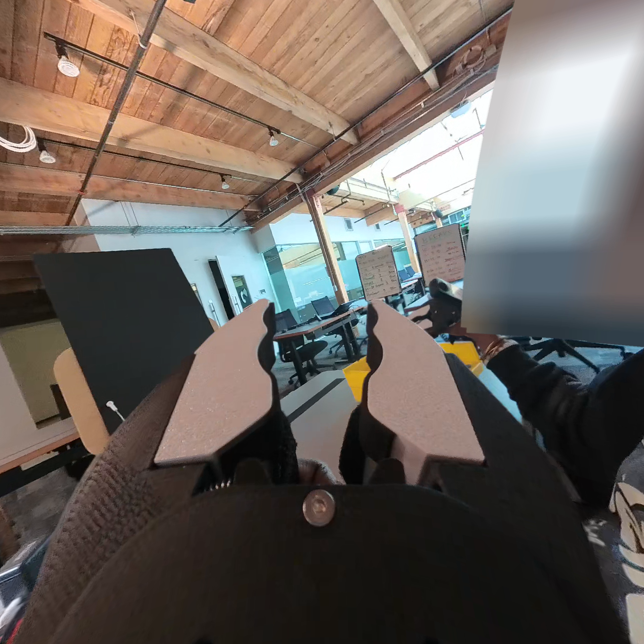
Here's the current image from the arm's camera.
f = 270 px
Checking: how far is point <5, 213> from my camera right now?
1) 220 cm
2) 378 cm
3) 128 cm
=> 2
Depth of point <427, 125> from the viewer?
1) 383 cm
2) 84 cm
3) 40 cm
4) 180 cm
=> 1
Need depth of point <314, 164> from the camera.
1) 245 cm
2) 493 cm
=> 2
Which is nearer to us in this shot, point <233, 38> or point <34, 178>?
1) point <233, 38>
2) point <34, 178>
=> 1
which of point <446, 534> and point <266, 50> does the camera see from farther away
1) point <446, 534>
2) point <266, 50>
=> 2
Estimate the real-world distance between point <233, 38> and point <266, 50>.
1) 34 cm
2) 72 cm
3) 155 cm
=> 1
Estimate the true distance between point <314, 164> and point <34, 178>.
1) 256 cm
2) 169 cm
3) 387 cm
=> 3
